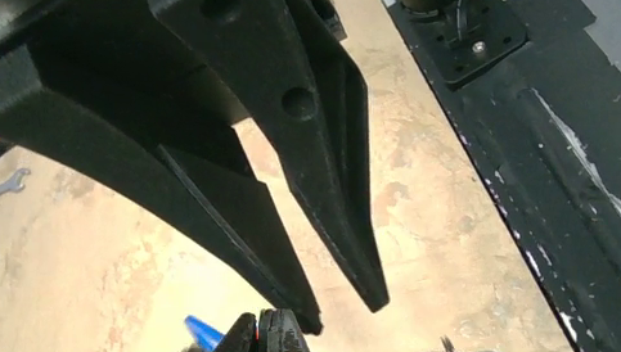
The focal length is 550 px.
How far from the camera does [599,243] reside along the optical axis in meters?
0.340

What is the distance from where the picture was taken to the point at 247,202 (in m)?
0.172

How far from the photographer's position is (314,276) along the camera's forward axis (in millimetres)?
436

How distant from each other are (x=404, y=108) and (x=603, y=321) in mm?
229

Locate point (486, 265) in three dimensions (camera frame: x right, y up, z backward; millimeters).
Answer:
(120, -61, -373)

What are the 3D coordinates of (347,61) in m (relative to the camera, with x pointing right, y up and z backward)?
(0.012, 0.036, -0.179)

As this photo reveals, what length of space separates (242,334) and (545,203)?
0.298m

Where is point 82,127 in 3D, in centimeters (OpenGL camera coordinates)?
(-5.1, 1.1, -12.3)

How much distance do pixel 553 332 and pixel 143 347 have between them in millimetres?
347

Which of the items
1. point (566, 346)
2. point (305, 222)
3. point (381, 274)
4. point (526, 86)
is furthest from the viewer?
point (305, 222)

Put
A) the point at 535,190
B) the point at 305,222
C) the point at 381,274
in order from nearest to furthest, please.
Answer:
the point at 381,274, the point at 535,190, the point at 305,222

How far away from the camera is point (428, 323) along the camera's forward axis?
0.373 meters

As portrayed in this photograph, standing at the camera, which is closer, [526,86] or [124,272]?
[526,86]

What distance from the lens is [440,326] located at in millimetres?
368

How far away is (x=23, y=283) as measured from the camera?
63.4 cm

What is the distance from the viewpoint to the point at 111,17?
11.7 cm

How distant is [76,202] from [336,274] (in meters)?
0.380

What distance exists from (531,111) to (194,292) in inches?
12.46

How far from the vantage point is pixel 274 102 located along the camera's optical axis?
0.428 feet

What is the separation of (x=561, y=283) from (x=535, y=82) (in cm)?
15.4

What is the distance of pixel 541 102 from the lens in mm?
405

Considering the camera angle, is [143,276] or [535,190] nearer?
[535,190]
